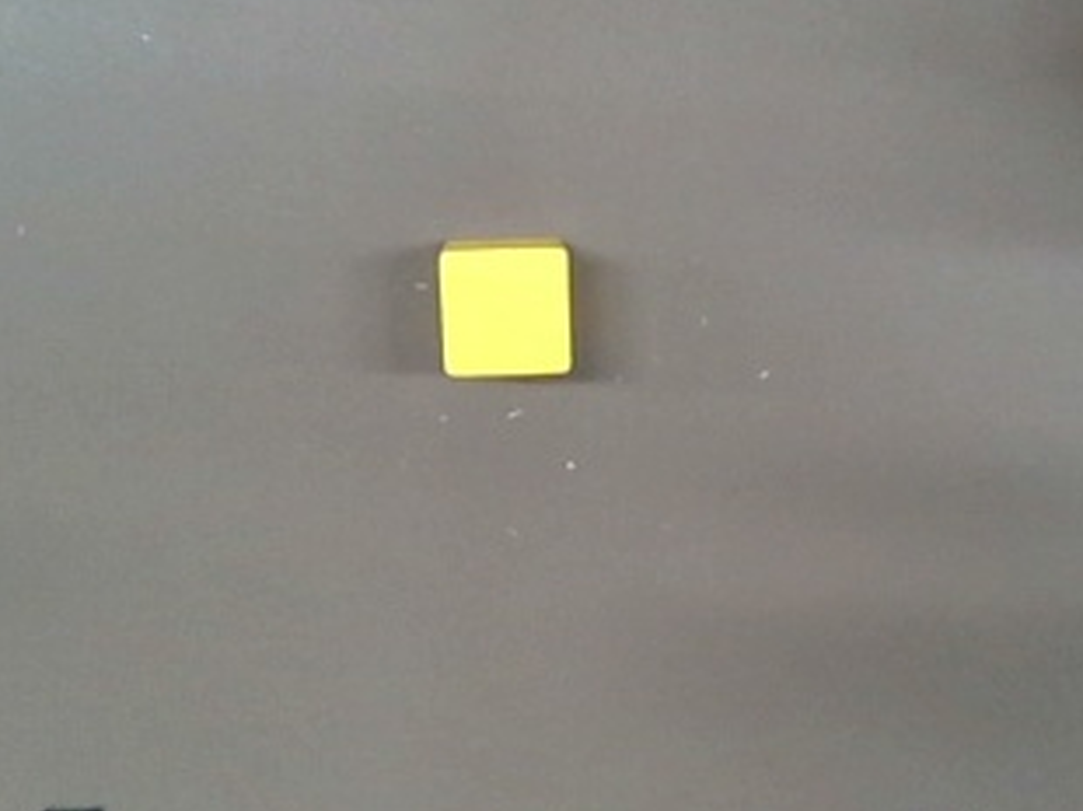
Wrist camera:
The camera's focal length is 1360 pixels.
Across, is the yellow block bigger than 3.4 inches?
no
